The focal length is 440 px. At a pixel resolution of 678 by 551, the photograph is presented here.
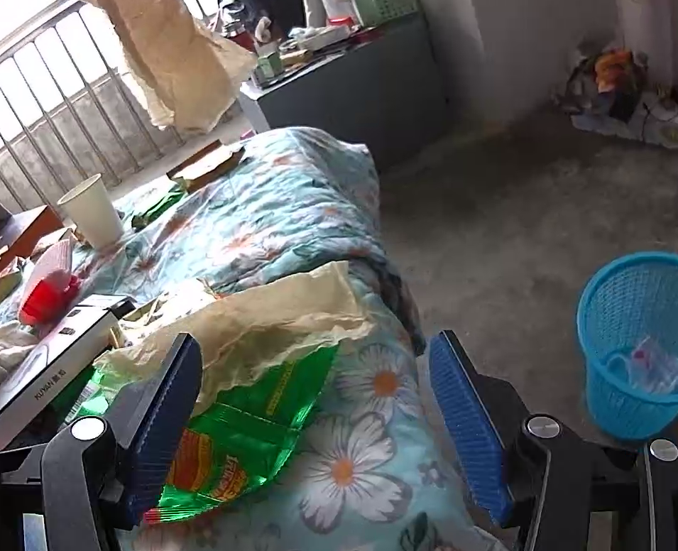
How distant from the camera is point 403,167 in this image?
131.8cm

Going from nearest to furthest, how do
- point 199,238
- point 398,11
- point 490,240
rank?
1. point 199,238
2. point 490,240
3. point 398,11

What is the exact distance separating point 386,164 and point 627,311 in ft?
2.91

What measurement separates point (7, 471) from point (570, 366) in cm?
80.8

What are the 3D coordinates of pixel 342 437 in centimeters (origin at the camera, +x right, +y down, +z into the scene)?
(0.3, 9.4, 24.2)

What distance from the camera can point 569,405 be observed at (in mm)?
649

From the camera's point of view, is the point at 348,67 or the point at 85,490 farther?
the point at 348,67

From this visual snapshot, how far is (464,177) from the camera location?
3.868ft

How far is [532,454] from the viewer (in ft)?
0.23

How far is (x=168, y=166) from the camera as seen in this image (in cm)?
210.6

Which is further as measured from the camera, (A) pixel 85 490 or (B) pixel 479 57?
(B) pixel 479 57

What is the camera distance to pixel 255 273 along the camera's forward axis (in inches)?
14.31

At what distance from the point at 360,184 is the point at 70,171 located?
2.17m

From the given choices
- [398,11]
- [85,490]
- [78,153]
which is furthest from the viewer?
[78,153]

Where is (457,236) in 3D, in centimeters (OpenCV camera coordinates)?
(28.8, -9.0, 103.2)

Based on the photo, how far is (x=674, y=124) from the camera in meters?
0.88

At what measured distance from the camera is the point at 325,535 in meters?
0.20

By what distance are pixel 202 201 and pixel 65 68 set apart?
2065 mm

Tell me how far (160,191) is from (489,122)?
1.12m

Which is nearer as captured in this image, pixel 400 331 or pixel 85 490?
pixel 85 490

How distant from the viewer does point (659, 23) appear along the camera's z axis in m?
0.85

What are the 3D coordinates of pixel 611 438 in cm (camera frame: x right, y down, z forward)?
(43.8, 27.4, 56.9)

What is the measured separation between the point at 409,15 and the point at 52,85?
188.8cm
